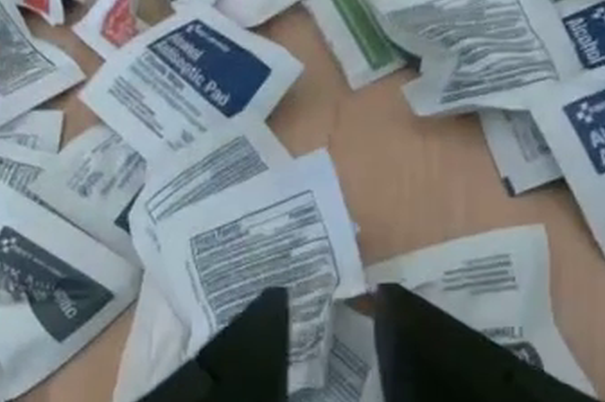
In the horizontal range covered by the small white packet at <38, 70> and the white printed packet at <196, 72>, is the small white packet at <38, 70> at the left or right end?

Left

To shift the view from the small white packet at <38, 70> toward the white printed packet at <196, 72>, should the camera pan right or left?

Right

